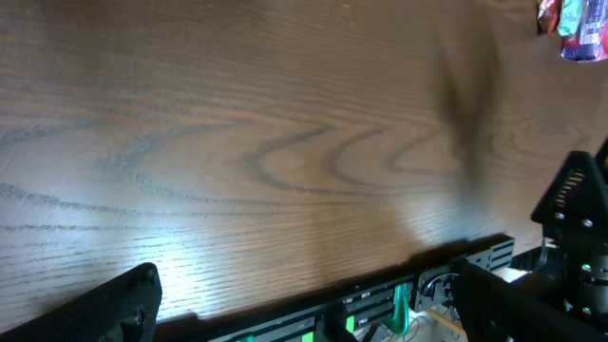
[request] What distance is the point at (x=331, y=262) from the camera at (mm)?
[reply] roughly 389 millimeters
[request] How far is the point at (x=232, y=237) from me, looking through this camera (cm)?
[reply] roughly 31.2 centimeters
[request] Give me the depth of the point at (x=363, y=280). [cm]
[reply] roughly 42.6 centimeters
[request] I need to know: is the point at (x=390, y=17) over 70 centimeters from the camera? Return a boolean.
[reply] false
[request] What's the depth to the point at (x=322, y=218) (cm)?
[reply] roughly 36.7 centimeters
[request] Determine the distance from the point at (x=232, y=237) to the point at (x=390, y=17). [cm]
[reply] roughly 30.6 centimeters
